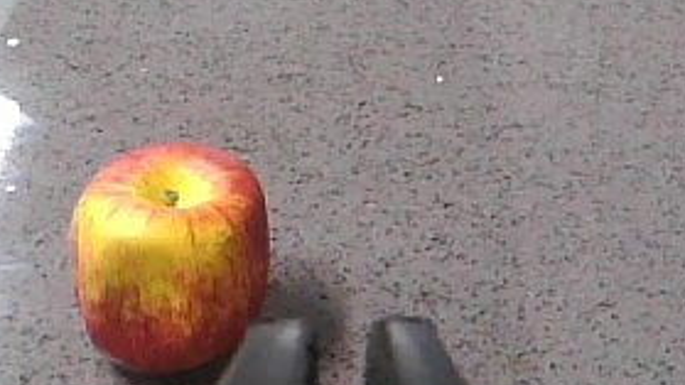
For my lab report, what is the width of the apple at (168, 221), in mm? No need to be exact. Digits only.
63
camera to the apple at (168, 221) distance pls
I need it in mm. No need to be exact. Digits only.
389
